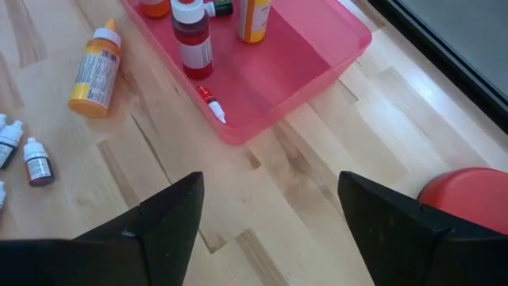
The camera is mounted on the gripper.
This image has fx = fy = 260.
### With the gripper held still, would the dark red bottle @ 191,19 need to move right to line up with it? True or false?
True

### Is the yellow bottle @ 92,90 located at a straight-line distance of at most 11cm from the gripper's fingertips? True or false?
False

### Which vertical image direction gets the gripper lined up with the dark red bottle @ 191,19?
Up

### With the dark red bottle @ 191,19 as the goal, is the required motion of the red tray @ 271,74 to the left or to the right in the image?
Left

